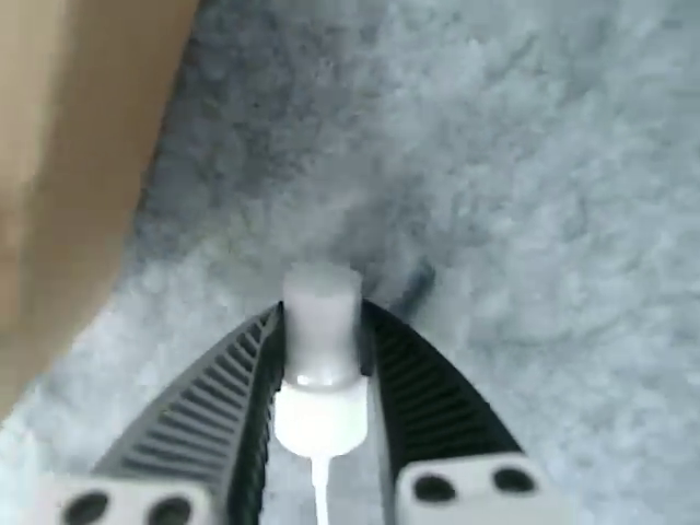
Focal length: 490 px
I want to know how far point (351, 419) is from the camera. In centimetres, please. 12.9 cm
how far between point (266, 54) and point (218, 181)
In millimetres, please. 31 mm
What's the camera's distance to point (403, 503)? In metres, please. 0.071 m
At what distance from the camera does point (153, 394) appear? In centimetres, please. 14.4 cm
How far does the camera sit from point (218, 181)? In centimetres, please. 11.9 cm
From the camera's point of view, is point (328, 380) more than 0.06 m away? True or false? True
